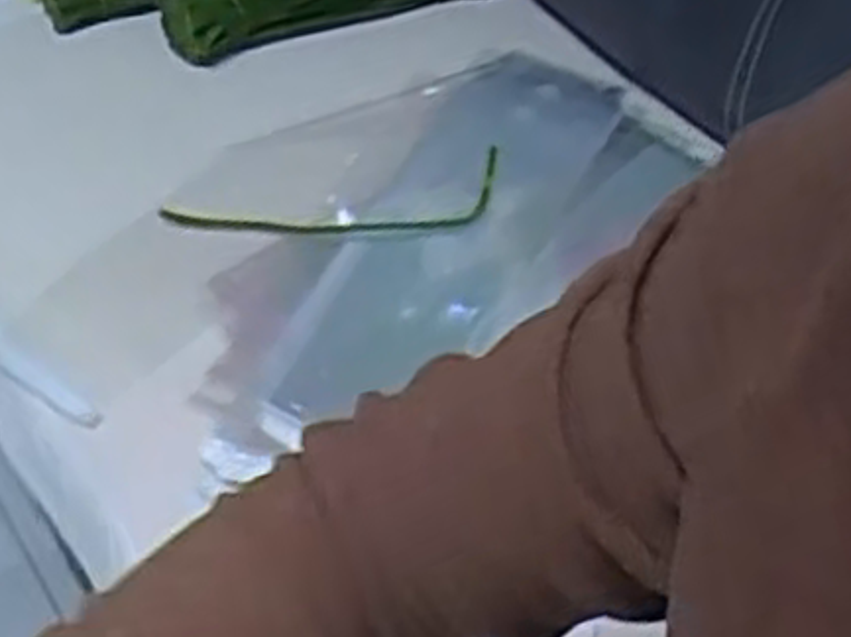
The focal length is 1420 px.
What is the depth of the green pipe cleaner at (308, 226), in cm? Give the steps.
Endpoints: (164, 220), (498, 158)
Actual span ~ 24.3 cm
Span in the image = sqrt((498 - 164)**2 + (220 - 158)**2) = 340 px
Distance from the camera = focal length * actual span / span in the image = 1420 * 24.3 / 340 = 101.5 cm
